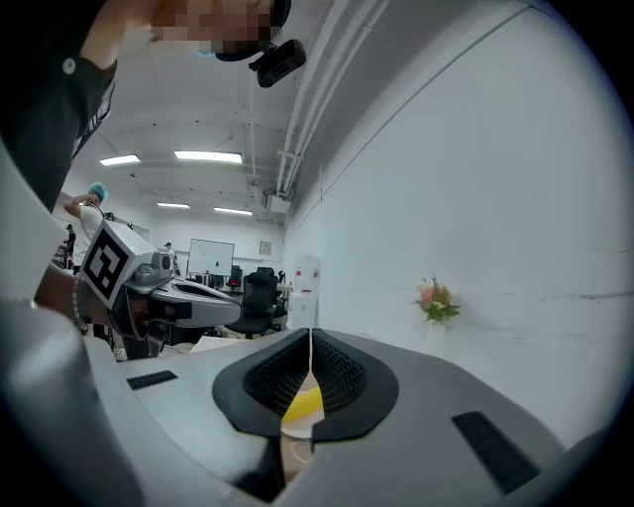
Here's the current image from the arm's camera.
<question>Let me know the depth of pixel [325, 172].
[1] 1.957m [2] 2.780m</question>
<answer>[1]</answer>
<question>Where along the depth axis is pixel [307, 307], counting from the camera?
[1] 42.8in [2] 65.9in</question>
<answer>[2]</answer>
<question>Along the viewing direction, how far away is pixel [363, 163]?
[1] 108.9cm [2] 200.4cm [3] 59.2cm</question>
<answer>[1]</answer>
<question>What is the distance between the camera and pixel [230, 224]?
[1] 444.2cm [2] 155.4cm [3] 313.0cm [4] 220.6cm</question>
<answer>[1]</answer>
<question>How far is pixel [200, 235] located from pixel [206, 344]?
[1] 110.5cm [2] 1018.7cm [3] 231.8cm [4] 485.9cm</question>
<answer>[4]</answer>
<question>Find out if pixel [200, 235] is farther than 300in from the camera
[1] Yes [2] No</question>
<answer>[2]</answer>
